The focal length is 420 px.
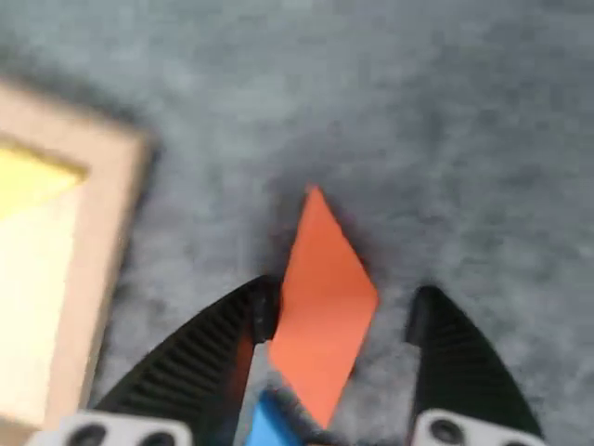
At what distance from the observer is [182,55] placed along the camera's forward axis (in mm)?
101

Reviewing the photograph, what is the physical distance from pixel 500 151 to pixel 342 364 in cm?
7.6

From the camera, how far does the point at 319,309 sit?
0.125 meters

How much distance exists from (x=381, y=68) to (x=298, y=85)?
20 mm

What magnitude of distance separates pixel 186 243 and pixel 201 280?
13 mm

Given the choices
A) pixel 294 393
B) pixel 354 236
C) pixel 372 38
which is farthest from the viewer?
pixel 294 393

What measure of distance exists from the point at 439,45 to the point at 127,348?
12.6 centimetres

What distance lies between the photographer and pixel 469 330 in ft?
0.334

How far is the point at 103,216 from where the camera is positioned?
109 millimetres

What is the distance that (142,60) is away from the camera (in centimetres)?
10.1

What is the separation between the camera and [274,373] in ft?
0.455

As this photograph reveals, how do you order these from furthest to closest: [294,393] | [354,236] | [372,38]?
[294,393] → [354,236] → [372,38]

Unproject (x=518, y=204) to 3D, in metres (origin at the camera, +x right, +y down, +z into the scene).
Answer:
(0.061, -0.004, 0.114)

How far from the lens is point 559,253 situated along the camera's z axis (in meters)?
0.119

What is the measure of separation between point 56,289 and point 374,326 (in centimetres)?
9.7

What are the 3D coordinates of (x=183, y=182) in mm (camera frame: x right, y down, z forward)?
(-29, -10, 114)

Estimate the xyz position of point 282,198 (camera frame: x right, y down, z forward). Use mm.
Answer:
(-3, -5, 115)

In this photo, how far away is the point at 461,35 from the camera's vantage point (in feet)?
0.320

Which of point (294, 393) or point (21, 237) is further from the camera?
point (294, 393)

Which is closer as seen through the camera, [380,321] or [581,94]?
[581,94]

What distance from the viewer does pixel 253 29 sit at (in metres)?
0.098

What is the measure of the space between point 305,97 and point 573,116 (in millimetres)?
66
